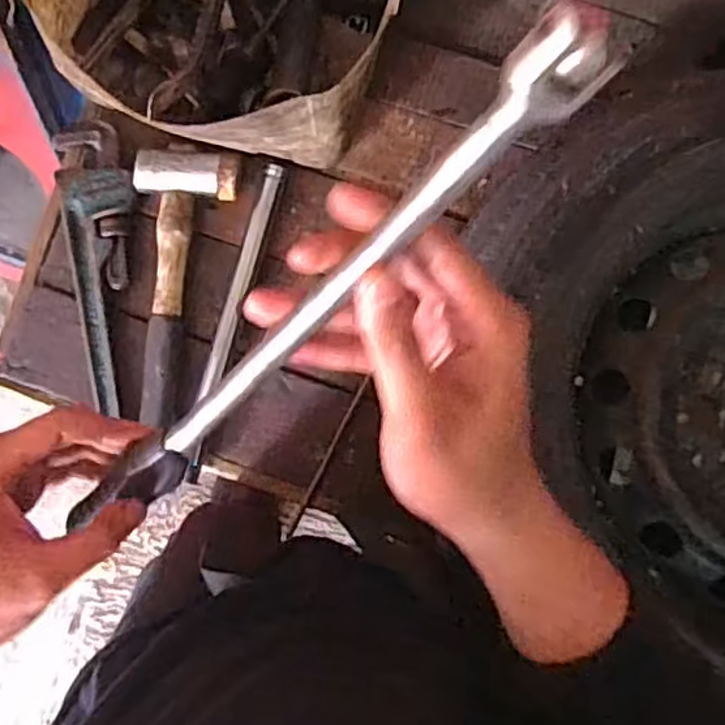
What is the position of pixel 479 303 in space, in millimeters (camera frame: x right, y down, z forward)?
(43, -24, 297)

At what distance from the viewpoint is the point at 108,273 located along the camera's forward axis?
707 mm

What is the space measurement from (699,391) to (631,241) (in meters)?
0.136

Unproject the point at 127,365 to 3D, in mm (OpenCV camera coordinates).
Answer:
(-221, 0, 707)

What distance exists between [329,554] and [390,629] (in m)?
0.121

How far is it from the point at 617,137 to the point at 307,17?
285 mm

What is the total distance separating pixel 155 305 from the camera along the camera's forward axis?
0.700 m

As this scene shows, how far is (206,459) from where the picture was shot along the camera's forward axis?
0.723 metres

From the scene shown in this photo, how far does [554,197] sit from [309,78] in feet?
0.755

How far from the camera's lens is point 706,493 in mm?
631

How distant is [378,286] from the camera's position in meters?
0.289

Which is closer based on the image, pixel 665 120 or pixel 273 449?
pixel 665 120

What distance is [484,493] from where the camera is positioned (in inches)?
12.06

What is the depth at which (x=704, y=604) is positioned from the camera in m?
0.639

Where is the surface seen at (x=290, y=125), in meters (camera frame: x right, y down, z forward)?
(-0.058, -0.186, 0.580)

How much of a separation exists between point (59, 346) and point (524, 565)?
54.2cm

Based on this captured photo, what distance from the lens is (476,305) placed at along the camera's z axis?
0.296 meters

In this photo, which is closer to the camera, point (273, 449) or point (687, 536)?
point (687, 536)

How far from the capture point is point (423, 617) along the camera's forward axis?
42.6cm

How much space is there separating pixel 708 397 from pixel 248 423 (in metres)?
0.388
